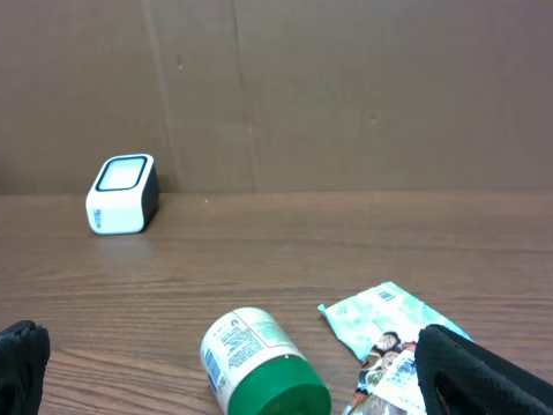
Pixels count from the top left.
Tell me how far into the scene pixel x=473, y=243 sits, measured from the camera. 465 millimetres.
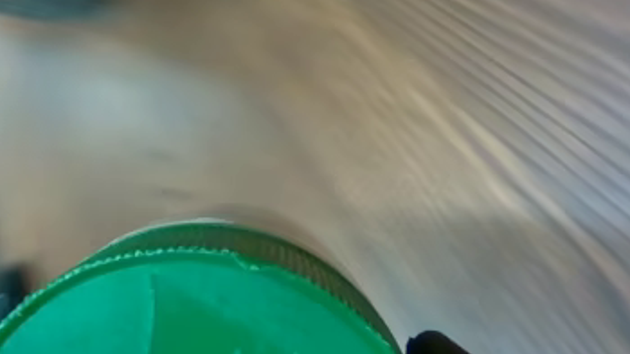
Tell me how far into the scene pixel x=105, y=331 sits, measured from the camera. 81 millimetres.
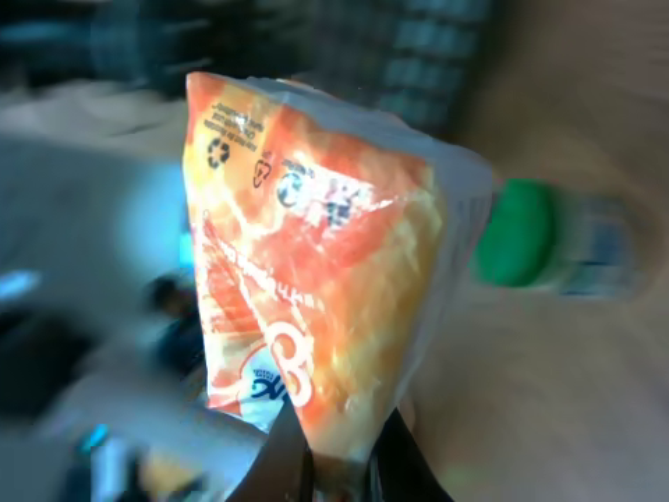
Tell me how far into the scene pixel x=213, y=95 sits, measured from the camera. 80 millimetres.
